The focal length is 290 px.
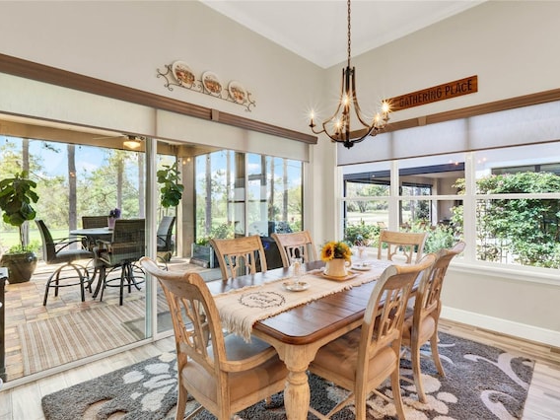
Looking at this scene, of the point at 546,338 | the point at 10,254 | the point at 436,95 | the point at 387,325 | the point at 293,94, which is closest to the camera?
the point at 387,325

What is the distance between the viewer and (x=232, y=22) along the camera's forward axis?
11.2 ft

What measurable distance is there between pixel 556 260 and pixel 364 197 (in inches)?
84.8

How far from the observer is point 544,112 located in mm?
2779

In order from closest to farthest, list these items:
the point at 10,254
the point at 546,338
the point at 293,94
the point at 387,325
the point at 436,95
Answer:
1. the point at 387,325
2. the point at 10,254
3. the point at 546,338
4. the point at 436,95
5. the point at 293,94

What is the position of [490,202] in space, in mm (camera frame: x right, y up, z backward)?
(2315, 82, -3222)

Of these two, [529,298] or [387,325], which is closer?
[387,325]

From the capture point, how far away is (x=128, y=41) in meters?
2.60

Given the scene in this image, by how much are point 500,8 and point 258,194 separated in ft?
10.8

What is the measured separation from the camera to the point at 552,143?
9.27ft

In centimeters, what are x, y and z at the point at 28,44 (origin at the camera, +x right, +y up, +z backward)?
(-181, 119, -213)

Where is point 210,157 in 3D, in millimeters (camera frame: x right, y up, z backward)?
(-803, 610, -3410)

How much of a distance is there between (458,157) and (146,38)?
11.5ft

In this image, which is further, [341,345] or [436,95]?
[436,95]

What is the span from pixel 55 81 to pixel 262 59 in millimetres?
2329

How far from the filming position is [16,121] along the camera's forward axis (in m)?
2.19

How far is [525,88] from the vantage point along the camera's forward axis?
288 centimetres

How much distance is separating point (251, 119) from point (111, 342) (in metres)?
2.75

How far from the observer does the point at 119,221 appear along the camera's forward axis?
2.80 m

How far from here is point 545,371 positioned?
234 centimetres

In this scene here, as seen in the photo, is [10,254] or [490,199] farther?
[490,199]

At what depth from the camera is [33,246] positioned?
2434mm

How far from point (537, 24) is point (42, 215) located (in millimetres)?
4801
